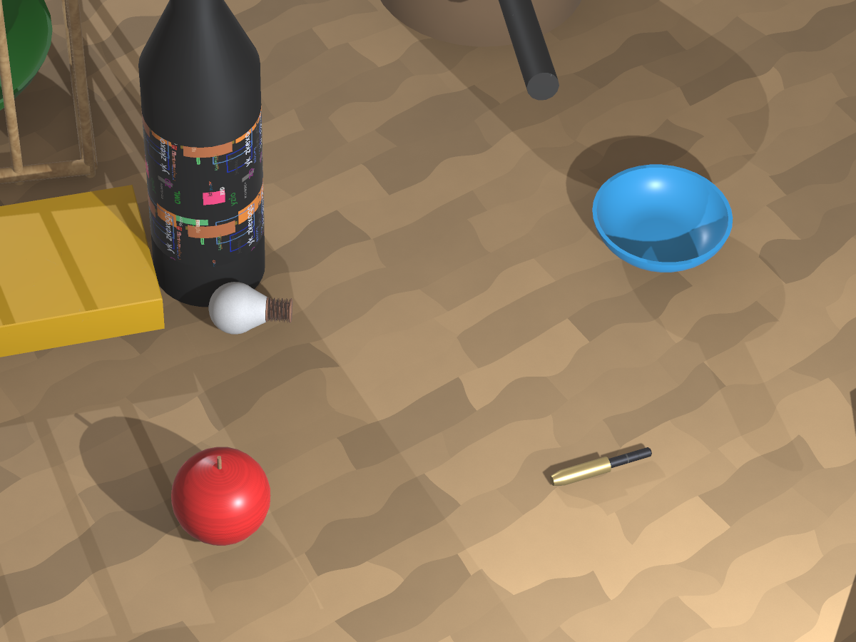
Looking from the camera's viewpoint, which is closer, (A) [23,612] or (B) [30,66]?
(A) [23,612]

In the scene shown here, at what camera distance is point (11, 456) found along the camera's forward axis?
1.566 metres

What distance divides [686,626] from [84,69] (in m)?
0.550

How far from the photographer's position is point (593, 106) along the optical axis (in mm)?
1798

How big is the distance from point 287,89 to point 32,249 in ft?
0.836

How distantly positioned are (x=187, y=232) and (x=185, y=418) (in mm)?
121

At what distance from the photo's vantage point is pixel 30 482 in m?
1.553

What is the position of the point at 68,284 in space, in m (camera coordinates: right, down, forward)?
(-0.237, -0.024, 1.624)

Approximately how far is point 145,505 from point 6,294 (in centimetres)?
18.1

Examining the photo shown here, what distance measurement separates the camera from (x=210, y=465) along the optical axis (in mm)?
1496

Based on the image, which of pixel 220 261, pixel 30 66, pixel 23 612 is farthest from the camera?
pixel 30 66

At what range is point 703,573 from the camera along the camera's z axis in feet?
4.997

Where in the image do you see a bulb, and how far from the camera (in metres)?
[245,308], 1.617 metres

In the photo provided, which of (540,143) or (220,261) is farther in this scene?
(540,143)

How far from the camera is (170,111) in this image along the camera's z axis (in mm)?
1525

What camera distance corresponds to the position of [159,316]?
5.349ft

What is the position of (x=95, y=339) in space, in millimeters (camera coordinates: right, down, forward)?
(-220, 12, 1631)

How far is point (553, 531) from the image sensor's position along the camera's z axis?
1.540 metres
